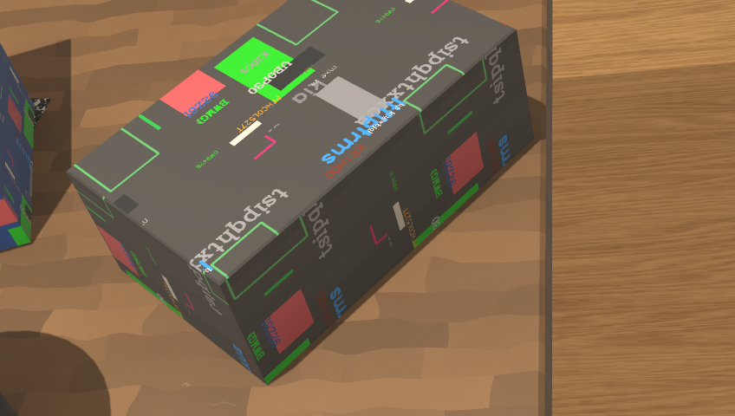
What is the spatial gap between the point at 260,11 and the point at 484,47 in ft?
0.592

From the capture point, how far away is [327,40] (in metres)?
0.489

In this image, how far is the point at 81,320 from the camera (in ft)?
1.637

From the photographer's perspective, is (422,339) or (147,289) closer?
(422,339)

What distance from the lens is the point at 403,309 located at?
1.532 feet

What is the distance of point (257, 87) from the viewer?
18.84 inches

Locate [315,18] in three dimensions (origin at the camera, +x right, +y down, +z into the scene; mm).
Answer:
(-21, -77, 500)

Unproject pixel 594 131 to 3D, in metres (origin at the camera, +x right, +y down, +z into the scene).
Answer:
(0.281, -0.095, 1.531)

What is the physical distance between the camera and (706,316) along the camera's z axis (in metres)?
1.312

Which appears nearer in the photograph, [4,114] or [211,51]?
[4,114]

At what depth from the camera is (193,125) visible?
1.547 ft

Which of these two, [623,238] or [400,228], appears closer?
[400,228]

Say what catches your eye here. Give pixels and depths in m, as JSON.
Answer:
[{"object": "box", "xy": [306, 165], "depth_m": 0.443}]

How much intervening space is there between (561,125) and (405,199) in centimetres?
111.2

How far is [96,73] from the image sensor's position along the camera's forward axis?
608 millimetres

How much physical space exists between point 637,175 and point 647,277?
0.156 meters

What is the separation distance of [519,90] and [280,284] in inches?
5.06

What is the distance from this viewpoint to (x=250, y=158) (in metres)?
0.452
